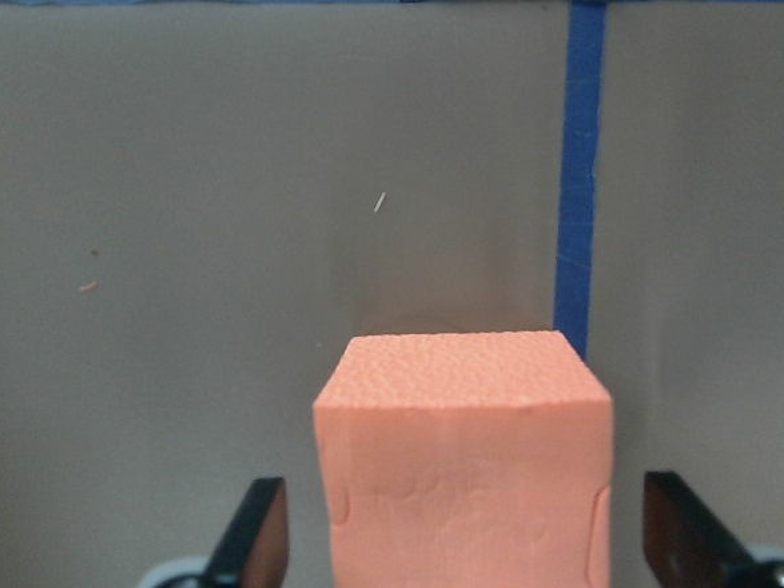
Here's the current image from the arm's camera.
The gap from the gripper tips to the orange block at (464, 444) is around 5 cm.
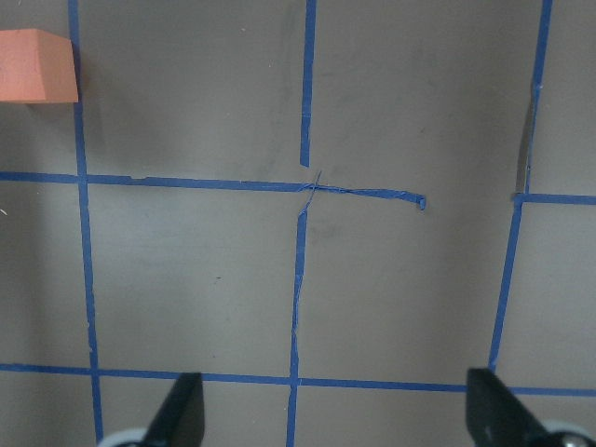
The gap from the gripper tips to the orange block at (35, 56) is around 40 cm.
